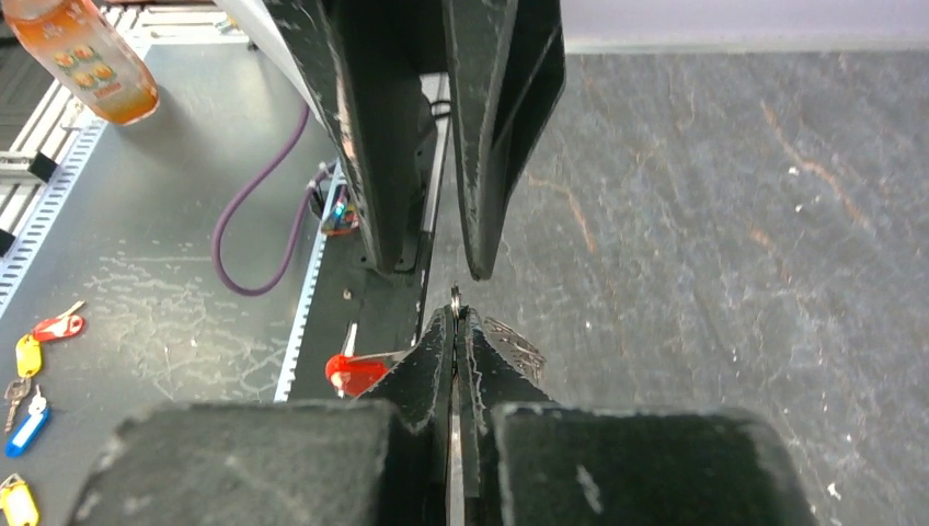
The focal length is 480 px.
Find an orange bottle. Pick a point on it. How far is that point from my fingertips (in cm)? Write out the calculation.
Where the fingertips would meet: pixel (457, 318), depth ~ 15.0 cm
Orange bottle: pixel (72, 41), depth ~ 51.7 cm
Ahead = object depth - fingertip depth = 51.7 - 15.0 = 36.7 cm
Right of the fingertips ~ -42.7 cm
Down from the fingertips ~ -26.3 cm
Straight-line distance = sqrt(ahead**2 + right**2 + down**2) = sqrt(36.7**2 + (-42.7)**2 + (-26.3)**2) = 62.1 cm
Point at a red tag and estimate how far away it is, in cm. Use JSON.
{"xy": [53, 329], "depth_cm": 49.6}
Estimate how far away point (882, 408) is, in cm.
39.6
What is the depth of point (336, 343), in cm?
46.3
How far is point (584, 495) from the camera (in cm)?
3.0
